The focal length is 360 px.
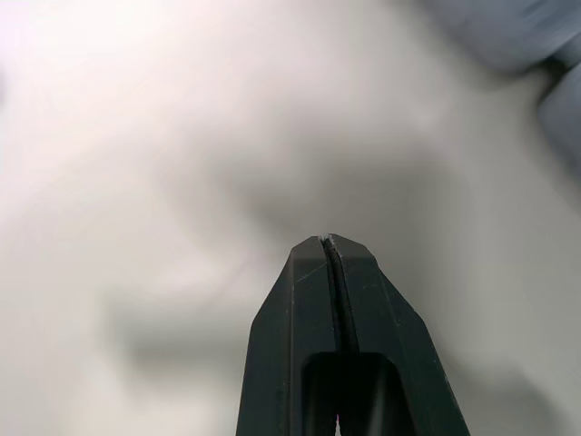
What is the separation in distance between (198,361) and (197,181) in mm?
52

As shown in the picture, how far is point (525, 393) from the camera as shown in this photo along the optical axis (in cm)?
10.4

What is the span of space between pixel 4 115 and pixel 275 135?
8.3cm

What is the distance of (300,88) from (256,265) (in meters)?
0.064

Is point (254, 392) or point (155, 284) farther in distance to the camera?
point (155, 284)

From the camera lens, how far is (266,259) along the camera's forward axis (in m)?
0.106

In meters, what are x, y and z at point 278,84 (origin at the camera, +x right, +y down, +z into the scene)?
(-0.005, -0.047, 0.125)

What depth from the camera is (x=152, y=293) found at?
3.88 inches

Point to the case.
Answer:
[509,35]

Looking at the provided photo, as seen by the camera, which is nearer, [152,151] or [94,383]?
[94,383]

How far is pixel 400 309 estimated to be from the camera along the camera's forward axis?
6.7cm

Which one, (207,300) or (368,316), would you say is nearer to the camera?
(368,316)

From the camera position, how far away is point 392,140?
125 millimetres

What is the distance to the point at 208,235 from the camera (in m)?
0.106

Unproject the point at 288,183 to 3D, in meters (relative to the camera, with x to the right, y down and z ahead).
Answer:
(-0.001, -0.011, 0.115)

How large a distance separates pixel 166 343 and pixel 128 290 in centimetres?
1.8

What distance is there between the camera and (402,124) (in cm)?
12.7

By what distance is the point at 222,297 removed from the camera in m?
0.101
